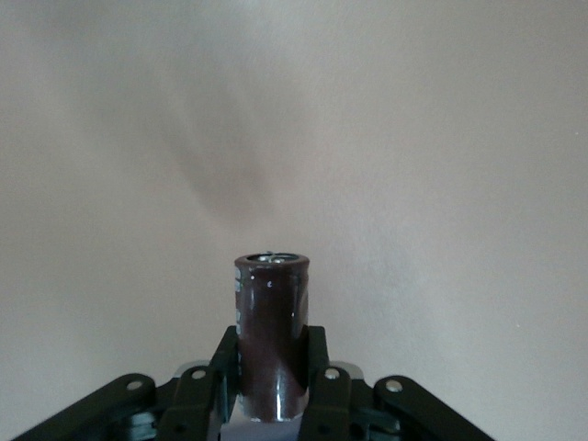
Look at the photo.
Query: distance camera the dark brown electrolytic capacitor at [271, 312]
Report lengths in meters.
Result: About 0.125 m from the camera.
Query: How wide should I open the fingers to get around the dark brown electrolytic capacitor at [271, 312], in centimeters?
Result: 2.6 cm
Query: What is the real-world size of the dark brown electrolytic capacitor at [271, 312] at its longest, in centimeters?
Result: About 6.3 cm, I think.
